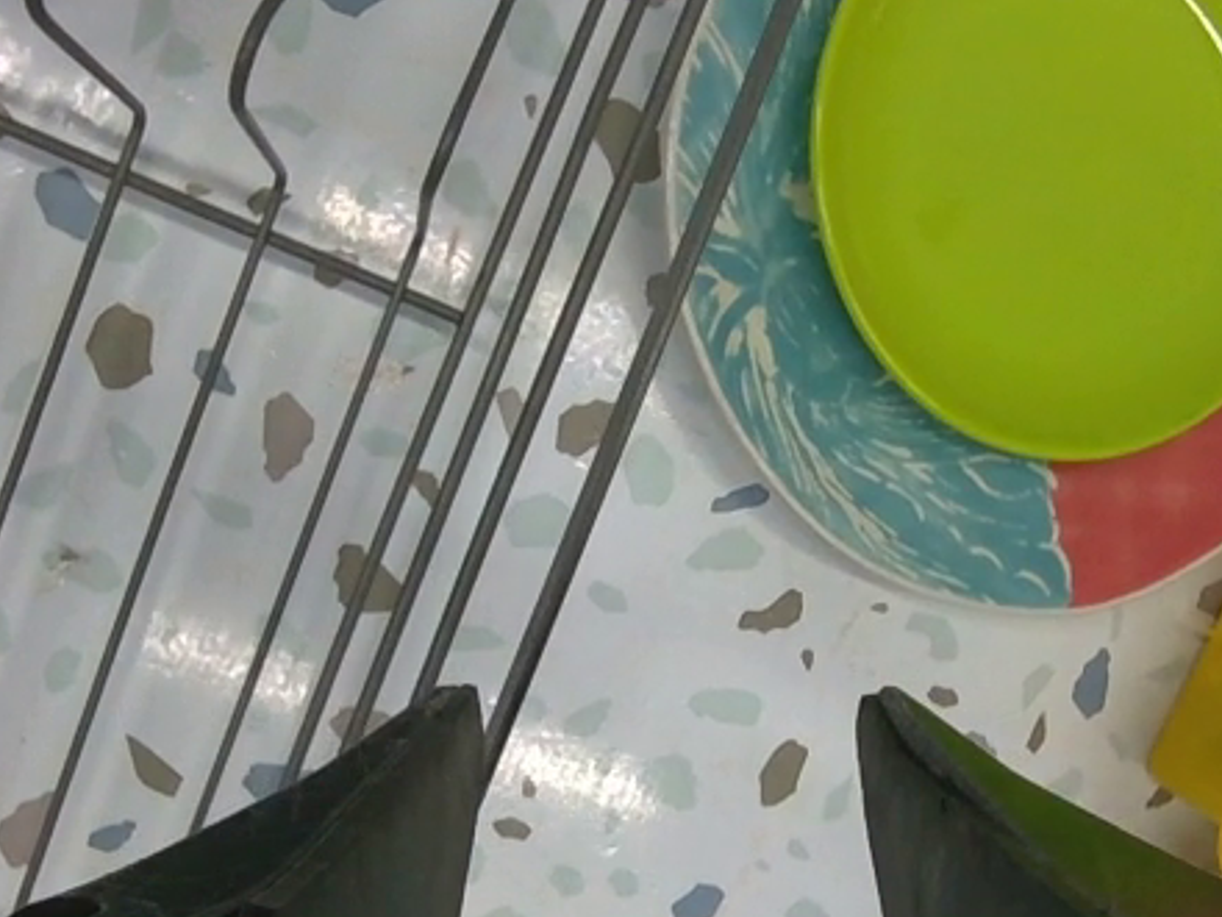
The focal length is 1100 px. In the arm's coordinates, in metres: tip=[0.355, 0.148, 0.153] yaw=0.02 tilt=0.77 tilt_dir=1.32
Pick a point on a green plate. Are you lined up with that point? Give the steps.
Green plate: pixel (1081, 93)
Spot straight below the gripper: (531, 570)
Error right in the picture ≈ 0.143 m
Error up in the picture ≈ 0.124 m
Picture right, in the arm's axes = (cos(yaw), sin(yaw)) = (cos(0.02), sin(0.02)) = (1.000, 0.020)
Picture up, in the arm's axes = (-sin(yaw), cos(yaw)) = (-0.020, 1.000)
Move = error right × picture right + error up × picture up = 0.143 × (1.000, 0.020) + 0.124 × (-0.020, 1.000) = (0.141, 0.127) m
Goal = tip + move = (0.355, 0.148) + (0.141, 0.127) = (0.496, 0.275) m
Distance to move = √(0.141² + 0.127²) = 0.190 m
Lined up (within 0.02 m)? 0.190 ≥ 0.02, so no
